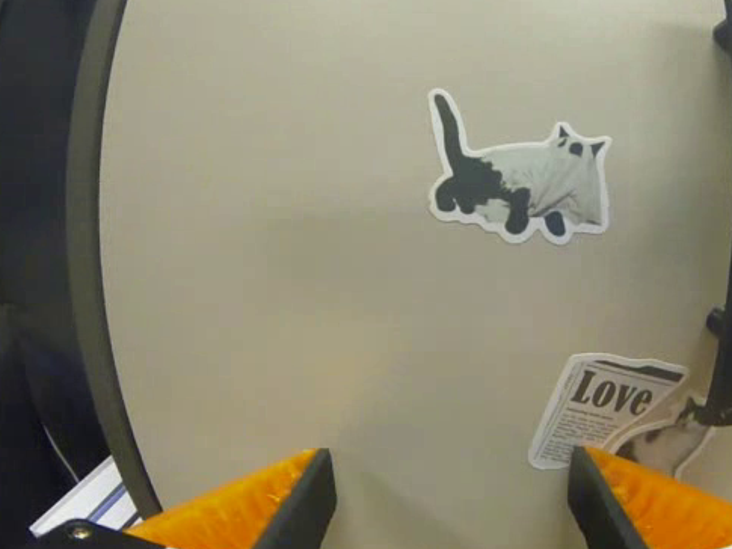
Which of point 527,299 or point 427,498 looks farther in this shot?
point 427,498

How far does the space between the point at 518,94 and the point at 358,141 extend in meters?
0.049

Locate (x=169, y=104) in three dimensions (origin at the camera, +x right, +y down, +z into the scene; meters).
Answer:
(-0.071, -0.063, 0.149)

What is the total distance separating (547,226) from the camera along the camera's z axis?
0.128 m

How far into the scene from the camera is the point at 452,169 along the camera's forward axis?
0.131 m

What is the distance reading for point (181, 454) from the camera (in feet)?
0.593

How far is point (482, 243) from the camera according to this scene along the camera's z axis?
0.133 meters

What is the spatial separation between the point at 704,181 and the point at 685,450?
10.6 cm

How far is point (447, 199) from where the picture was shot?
0.436 feet

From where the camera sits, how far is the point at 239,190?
14.8 cm

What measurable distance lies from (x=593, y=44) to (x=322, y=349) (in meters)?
0.135

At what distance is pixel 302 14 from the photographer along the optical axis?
0.132 m

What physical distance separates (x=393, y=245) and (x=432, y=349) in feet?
0.123

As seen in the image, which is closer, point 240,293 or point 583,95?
point 583,95

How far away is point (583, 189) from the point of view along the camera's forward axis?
0.402ft

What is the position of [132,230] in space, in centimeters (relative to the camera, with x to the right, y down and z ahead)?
(-8.7, -1.6, 16.2)

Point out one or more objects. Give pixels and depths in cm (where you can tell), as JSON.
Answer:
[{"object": "newspaper sticker", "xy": [608, 409]}, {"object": "cat sticker", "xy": [525, 181], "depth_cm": 12.6}]

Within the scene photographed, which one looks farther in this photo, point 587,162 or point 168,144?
point 168,144
